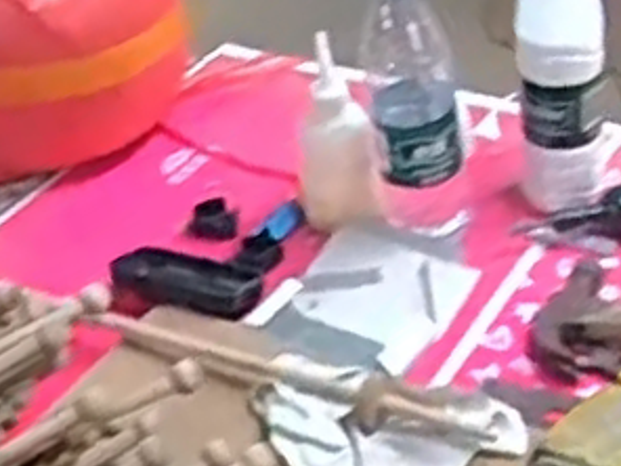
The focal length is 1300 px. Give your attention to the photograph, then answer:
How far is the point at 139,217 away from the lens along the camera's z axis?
101.5cm

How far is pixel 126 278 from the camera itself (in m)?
0.924

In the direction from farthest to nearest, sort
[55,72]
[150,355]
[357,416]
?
[55,72]
[150,355]
[357,416]

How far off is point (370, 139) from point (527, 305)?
165 millimetres

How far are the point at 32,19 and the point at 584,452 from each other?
527mm

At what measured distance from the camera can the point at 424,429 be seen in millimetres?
764

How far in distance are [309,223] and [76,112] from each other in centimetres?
19.5

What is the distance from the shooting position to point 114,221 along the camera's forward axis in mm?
1020

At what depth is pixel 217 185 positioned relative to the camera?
102.7cm

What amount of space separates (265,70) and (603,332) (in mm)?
475

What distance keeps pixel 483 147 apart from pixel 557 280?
0.178 m

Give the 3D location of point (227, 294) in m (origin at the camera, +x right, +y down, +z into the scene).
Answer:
(-0.055, 0.042, 0.889)

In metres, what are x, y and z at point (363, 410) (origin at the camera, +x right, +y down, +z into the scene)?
(0.032, 0.106, 0.783)

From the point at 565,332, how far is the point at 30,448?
0.346m

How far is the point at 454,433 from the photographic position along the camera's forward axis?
755 millimetres

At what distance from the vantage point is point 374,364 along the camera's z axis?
2.745 feet

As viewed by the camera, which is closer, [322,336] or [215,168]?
[322,336]

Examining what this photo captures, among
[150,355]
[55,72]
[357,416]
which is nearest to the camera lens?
[357,416]

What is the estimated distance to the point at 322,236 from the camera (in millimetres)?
953

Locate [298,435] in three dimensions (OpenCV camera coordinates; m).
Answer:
(-0.006, 0.120, 0.781)

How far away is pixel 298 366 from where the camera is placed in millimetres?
817

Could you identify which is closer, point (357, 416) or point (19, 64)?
point (357, 416)

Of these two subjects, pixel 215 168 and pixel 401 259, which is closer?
pixel 401 259
